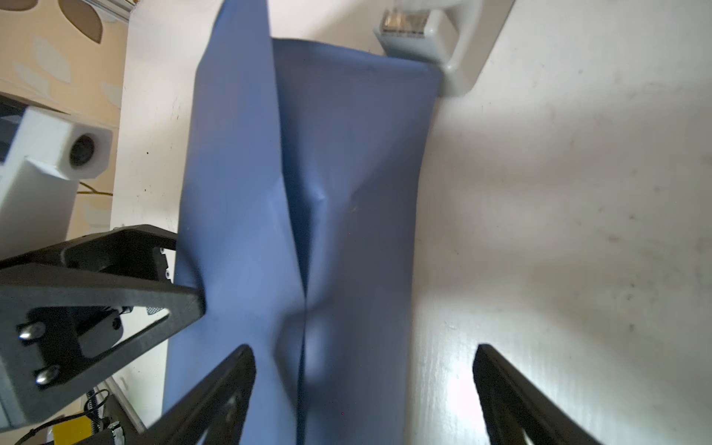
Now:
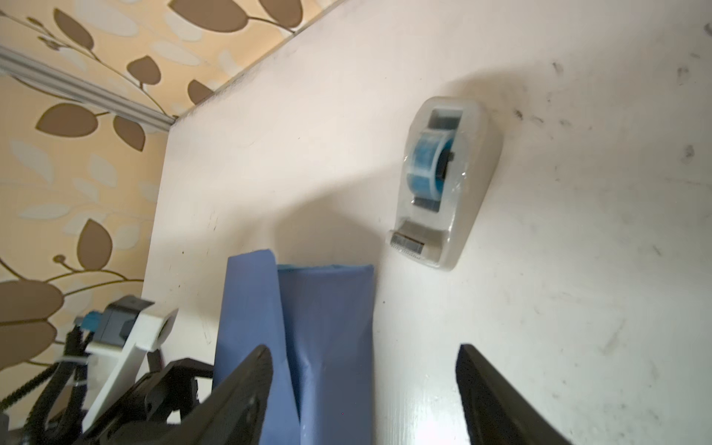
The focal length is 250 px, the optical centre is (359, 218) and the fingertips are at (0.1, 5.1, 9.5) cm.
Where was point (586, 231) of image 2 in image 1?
out of view
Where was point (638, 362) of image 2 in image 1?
out of view
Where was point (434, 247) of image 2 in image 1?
[446, 17]
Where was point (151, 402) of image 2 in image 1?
[79, 262]
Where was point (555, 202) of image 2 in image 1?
out of view
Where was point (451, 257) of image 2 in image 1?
[473, 58]
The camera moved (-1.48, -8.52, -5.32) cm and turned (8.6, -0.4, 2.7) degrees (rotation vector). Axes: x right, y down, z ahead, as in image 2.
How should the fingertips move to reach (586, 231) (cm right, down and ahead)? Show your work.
In image 1: out of view, so can't triangulate
Depth by eye ≈ 15.9 cm
Right of the camera = (x - centre x) * depth / focal length = (586 - 359) * 15.9 / 250 = 14.4 cm
Down from the camera = (y - centre y) * depth / focal length = (231 - 218) * 15.9 / 250 = 0.8 cm
Offset = (right, down, depth) - fingertips = (14.4, 0.8, 15.9) - (0.1, 5.1, 9.5) = (14.3, -4.3, 6.4) cm
Between the fingers? no
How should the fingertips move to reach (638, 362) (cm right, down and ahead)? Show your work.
In image 1: out of view, so can't triangulate
Depth by eye ≈ 13.9 cm
Right of the camera ≈ 15.5 cm
Down from the camera ≈ 7.6 cm
Offset = (right, down, depth) - fingertips = (15.5, 7.6, 13.9) - (0.1, 5.1, 9.5) = (15.4, 2.5, 4.4) cm
Between the fingers? no
